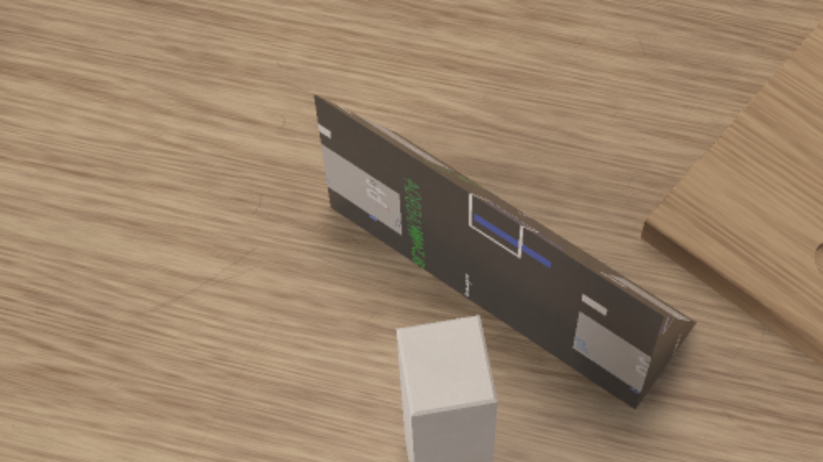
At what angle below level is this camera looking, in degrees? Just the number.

62

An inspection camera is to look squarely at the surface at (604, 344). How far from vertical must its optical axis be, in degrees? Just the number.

90

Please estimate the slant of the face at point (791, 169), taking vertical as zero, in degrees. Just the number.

90

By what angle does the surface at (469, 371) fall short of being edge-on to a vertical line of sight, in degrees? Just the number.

90

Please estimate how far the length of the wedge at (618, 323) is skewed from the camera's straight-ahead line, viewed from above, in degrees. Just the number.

50

